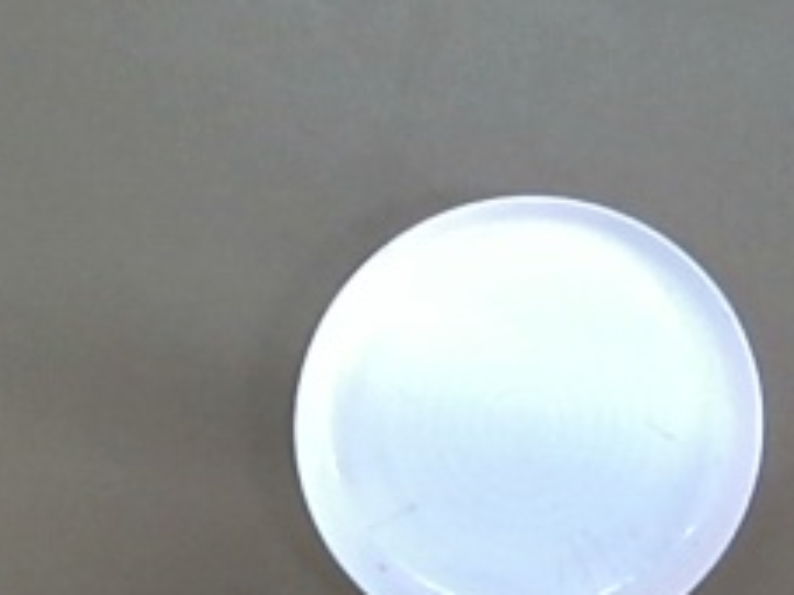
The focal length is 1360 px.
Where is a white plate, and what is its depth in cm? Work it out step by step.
Pixel: (526, 386)
Edge pixels: (365, 589), (691, 263)
Apparent size = √((691 - 365)² + (589 - 263)²) = 461 px
Physical size ≈ 18.5 cm
Depth = focal length · physical size / apparent size = 1360 · 18.5 / 461 = 54.6 cm
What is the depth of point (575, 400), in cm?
54.6
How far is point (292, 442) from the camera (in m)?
0.56
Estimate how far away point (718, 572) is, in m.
0.56
